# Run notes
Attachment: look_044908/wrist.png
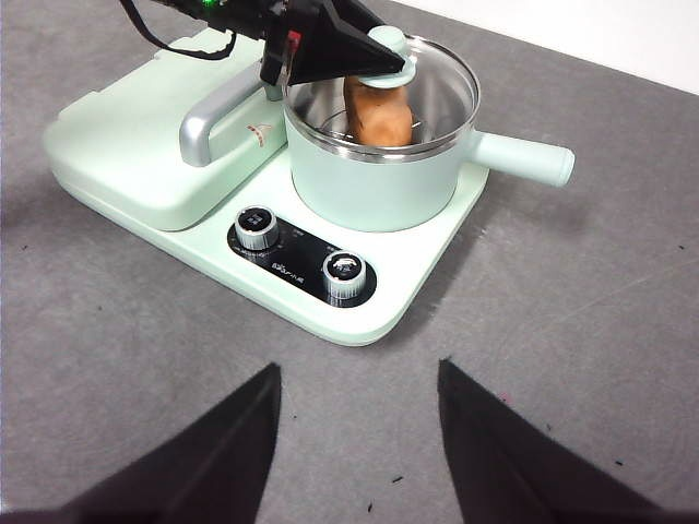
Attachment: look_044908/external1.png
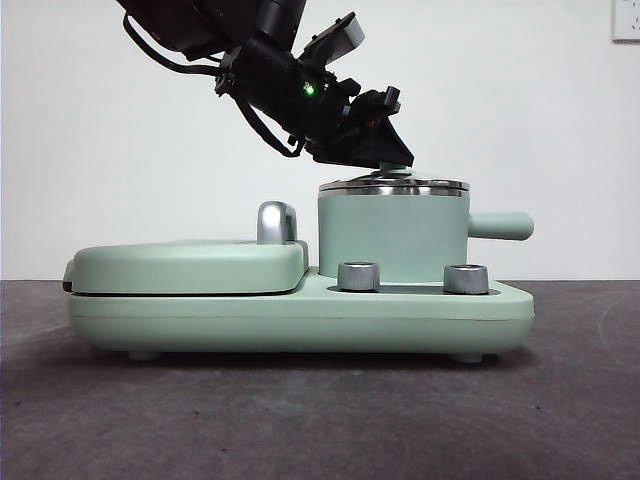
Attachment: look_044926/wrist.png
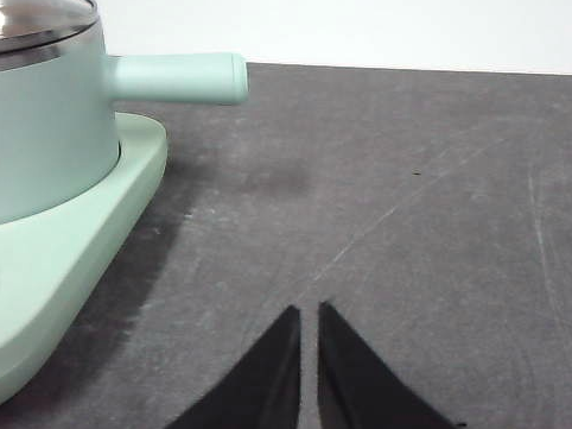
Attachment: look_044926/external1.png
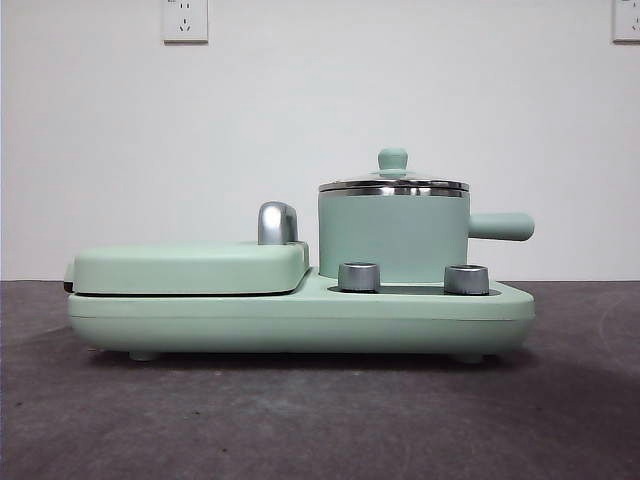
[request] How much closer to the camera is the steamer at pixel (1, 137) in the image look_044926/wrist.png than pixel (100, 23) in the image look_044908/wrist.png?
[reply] 43.7 cm
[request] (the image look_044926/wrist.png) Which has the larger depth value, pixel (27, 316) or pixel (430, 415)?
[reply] Pixel (27, 316)
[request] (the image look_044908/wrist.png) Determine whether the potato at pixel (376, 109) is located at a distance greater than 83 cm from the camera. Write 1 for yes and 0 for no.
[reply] 0
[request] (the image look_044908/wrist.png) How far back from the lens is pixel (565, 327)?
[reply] 43.0 cm
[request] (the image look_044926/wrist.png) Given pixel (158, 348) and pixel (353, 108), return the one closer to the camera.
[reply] Pixel (158, 348)
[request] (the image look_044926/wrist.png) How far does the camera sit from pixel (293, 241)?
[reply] 36.9 cm
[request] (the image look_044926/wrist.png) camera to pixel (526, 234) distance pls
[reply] 37.5 cm
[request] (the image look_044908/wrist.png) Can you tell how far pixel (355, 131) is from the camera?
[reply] 41.6 cm
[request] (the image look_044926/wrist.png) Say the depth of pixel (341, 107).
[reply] 57.6 cm
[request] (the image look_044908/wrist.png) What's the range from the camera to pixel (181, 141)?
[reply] 39.8 cm
